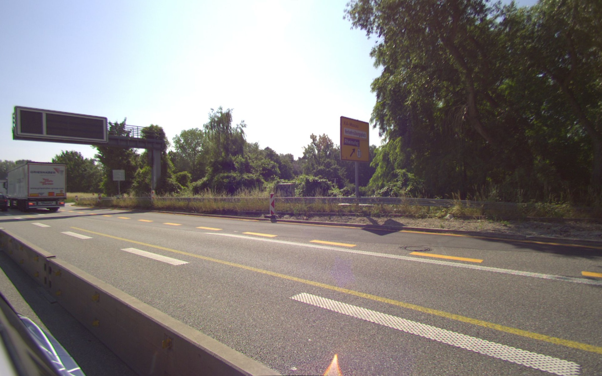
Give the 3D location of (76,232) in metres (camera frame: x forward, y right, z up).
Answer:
(12.25, -8.61, -1.74)

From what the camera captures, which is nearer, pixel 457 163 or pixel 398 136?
pixel 457 163

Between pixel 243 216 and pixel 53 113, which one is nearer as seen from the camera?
pixel 243 216

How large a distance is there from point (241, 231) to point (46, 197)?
21.8 m

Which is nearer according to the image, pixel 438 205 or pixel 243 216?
pixel 438 205

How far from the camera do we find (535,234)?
9507 mm

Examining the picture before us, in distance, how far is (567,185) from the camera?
44.7 ft

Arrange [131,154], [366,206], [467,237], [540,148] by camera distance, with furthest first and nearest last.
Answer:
[131,154], [540,148], [366,206], [467,237]

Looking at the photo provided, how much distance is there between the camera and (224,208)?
18.7m

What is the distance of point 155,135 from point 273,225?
20302mm

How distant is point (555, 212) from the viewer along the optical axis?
1100 centimetres

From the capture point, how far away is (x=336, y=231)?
10.9 meters

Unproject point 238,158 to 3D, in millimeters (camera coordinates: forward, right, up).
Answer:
(30009, -5595, 2686)

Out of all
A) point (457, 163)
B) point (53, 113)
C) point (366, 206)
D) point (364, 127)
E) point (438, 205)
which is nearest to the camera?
point (438, 205)

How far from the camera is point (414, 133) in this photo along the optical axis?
19938 millimetres

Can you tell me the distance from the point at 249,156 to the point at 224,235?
2061 cm

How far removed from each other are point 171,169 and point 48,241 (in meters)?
20.9

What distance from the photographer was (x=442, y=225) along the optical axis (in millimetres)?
11238

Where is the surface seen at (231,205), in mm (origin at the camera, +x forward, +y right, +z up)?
(18474, -3832, -1040)

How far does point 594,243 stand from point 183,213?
66.5ft

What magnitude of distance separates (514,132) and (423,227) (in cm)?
1044

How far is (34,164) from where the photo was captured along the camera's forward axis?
2405cm

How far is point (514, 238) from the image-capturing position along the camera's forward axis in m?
8.52
